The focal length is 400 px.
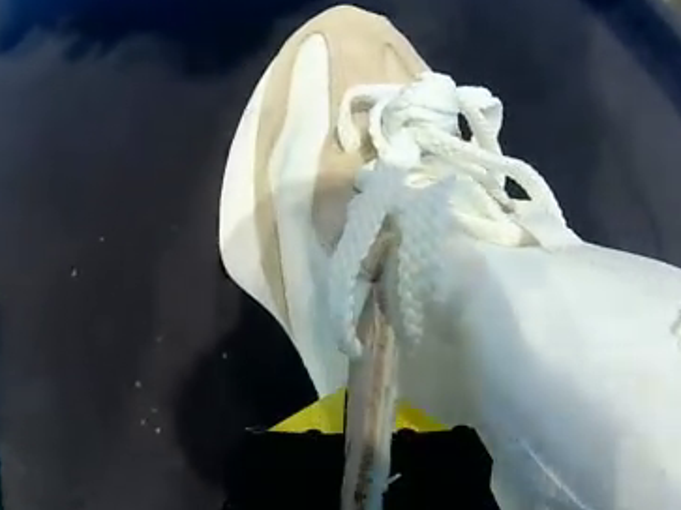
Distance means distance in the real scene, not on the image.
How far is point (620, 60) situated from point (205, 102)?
0.35 m

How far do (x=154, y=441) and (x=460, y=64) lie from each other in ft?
1.10

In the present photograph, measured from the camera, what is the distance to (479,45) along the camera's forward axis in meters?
0.26

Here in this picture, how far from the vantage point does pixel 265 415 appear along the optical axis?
0.23 metres

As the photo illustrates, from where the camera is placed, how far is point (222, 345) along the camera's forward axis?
0.759 feet

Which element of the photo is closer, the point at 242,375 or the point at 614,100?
the point at 242,375

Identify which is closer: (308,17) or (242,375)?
(242,375)

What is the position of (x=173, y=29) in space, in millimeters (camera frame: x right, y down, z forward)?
(-137, -178, 260)

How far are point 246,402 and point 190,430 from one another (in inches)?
1.78

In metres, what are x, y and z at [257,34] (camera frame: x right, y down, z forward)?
(-0.063, -0.162, 0.257)

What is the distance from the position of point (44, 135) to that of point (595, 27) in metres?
0.49

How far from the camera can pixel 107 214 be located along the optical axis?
242mm

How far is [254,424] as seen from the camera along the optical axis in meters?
0.23

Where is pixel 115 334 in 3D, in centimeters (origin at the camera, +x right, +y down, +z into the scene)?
(-15.1, 5.4, 23.2)

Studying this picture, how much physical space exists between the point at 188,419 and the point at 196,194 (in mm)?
145

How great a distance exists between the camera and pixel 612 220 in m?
0.24

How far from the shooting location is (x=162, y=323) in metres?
0.23

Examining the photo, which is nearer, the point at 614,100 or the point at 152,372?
the point at 152,372

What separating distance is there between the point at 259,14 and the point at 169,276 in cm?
20.4

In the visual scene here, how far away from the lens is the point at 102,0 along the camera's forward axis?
0.27m

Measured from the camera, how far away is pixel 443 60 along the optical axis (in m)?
0.25
